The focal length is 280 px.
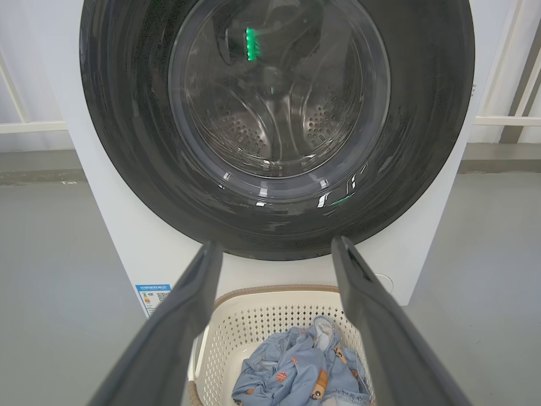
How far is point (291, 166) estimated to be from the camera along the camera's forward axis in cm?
46.6

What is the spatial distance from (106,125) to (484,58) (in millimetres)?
502

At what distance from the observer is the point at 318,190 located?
45.5 centimetres

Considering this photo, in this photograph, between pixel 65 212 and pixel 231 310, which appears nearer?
pixel 231 310

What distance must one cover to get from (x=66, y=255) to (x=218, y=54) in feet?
2.534

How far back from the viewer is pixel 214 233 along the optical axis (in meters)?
0.441

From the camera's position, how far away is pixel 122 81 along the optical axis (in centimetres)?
33.4

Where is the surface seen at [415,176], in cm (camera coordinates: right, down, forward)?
(20.4, -3.6, 38.3)

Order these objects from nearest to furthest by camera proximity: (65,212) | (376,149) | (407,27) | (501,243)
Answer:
(407,27) → (376,149) → (501,243) → (65,212)

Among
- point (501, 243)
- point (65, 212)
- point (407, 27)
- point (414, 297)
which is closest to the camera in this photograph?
point (407, 27)

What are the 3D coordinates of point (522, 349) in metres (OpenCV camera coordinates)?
(0.507, 0.295, 0.520)

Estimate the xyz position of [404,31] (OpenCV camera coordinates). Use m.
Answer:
(0.151, -0.194, 0.300)

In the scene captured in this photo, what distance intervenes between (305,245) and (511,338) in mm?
501

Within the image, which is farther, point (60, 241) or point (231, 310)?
point (60, 241)

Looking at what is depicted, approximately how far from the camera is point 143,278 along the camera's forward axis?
0.531 m

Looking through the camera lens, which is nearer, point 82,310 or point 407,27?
point 407,27

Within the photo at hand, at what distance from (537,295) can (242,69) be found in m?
0.842

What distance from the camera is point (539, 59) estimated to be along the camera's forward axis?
43.36 inches

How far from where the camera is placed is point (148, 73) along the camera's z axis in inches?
13.48

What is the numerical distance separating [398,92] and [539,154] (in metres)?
1.431

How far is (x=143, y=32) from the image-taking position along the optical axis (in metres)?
0.313

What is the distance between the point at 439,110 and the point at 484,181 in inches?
42.96

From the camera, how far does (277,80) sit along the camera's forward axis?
0.397m
